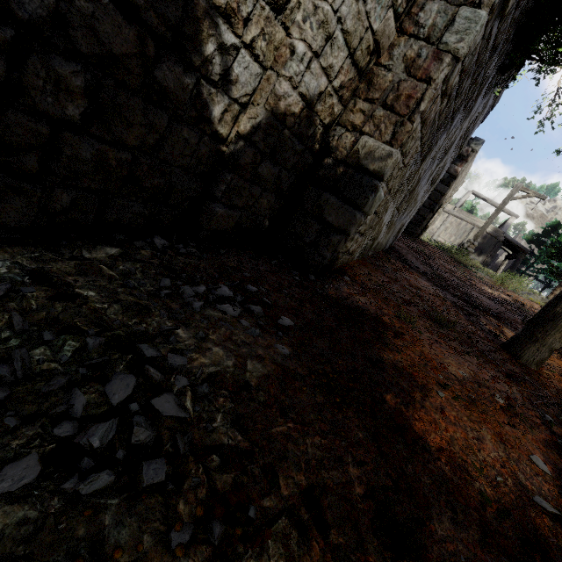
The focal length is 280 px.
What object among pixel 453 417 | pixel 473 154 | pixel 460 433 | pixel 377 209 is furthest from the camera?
pixel 473 154

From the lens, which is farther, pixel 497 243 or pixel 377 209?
pixel 497 243

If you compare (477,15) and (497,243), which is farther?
(497,243)

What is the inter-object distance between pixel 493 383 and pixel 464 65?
4.11 meters

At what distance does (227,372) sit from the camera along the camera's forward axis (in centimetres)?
175

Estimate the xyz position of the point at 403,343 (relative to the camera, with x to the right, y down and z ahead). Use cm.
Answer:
(144, 74, 330)

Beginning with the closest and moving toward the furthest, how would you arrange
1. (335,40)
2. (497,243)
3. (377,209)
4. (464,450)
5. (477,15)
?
(464,450) → (335,40) → (477,15) → (377,209) → (497,243)

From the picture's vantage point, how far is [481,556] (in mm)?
1503

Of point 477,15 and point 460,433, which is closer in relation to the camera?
point 460,433

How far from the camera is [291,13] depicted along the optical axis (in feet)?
8.95

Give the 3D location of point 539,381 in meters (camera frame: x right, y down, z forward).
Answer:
(3.51, 1.36, 3.81)

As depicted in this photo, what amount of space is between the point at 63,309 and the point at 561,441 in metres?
4.46

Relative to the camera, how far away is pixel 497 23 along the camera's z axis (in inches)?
148

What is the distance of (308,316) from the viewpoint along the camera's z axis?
295 centimetres

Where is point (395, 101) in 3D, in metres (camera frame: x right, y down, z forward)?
(1.48, -2.32, 3.63)

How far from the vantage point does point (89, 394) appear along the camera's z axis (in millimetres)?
1335

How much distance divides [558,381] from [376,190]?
13.4 ft

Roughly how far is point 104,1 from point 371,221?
4.27 meters

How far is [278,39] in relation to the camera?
279 centimetres

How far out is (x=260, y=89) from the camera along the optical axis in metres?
2.96

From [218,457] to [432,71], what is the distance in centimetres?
454

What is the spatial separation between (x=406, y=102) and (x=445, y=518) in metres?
4.18

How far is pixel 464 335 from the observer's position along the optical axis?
172 inches
